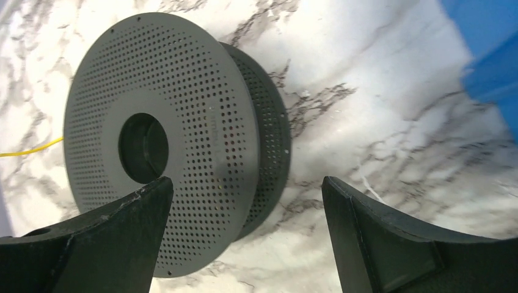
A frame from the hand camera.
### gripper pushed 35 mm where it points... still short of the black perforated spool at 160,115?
Yes.

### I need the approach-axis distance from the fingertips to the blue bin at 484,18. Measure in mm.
81

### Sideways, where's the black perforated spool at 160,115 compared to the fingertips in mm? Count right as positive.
-65

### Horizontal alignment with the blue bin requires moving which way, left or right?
right

